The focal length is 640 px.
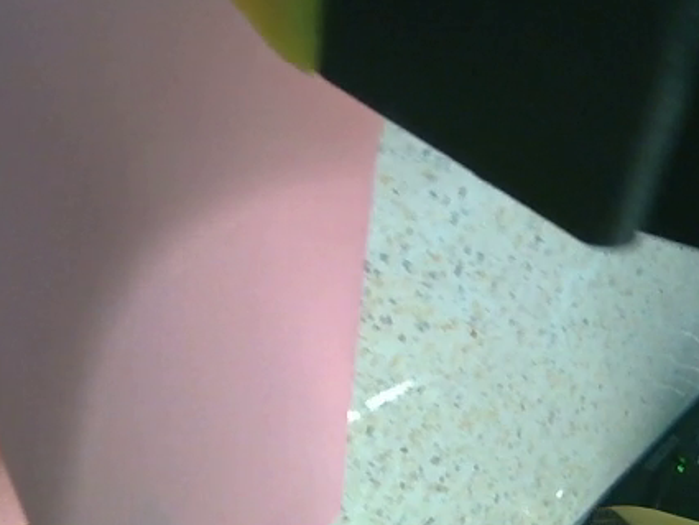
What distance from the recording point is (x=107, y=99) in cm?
9.6

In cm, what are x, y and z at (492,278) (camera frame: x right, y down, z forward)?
(4.3, 0.5, 19.2)

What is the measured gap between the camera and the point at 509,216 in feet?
0.612

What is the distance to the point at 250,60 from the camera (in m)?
0.111

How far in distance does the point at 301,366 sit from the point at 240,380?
0.017m

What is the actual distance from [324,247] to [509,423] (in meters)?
0.133

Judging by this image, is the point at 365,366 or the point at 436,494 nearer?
the point at 365,366

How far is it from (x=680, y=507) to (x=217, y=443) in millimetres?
369

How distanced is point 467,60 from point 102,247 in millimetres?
68

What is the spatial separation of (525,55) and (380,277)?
100mm

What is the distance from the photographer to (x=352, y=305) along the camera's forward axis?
0.150 m

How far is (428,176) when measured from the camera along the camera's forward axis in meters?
0.155

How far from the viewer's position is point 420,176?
153 mm

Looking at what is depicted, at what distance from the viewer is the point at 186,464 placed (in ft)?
0.423

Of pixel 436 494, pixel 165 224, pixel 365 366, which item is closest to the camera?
pixel 165 224

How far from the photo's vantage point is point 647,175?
0.058m

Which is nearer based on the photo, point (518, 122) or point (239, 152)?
point (518, 122)

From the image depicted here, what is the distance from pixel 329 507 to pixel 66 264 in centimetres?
10.4

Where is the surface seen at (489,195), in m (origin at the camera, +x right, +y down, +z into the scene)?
(0.038, -0.018, 0.176)

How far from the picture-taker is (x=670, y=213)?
0.209 feet

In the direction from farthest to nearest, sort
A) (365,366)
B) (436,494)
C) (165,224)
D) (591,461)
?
(591,461), (436,494), (365,366), (165,224)

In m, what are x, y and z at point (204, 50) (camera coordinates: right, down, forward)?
(-0.023, -0.034, 0.104)

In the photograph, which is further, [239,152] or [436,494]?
[436,494]
